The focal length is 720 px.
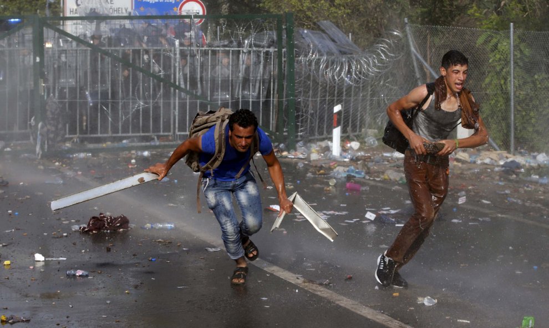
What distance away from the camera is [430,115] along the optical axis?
209 inches

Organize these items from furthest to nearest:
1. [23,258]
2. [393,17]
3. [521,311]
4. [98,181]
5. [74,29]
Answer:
1. [393,17]
2. [74,29]
3. [98,181]
4. [23,258]
5. [521,311]

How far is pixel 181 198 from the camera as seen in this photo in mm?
9062

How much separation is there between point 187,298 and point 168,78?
29.0 feet

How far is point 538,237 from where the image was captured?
714 cm

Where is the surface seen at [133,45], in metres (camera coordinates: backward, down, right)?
(-13.20, -2.17, -2.59)

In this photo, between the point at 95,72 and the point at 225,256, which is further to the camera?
the point at 95,72

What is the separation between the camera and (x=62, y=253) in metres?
6.40

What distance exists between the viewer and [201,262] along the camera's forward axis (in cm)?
613

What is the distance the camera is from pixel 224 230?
5.45 metres

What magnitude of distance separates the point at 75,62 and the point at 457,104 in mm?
9352

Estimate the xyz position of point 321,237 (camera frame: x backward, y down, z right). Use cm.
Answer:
(-708, 72, 46)

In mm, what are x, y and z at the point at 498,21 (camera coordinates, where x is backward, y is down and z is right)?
(-14406, -2849, 4490)

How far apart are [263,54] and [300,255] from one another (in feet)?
24.9

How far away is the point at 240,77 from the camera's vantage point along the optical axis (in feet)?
44.8

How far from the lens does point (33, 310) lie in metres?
4.84

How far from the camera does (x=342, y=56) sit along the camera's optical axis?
47.6 feet

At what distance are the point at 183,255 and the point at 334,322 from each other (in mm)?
2106

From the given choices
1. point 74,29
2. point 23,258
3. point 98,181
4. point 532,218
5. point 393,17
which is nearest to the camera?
point 23,258

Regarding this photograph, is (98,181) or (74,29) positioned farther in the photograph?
(74,29)

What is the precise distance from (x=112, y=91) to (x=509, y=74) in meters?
7.27

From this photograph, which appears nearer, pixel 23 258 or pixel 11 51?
pixel 23 258

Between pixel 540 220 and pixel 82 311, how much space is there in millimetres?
5289
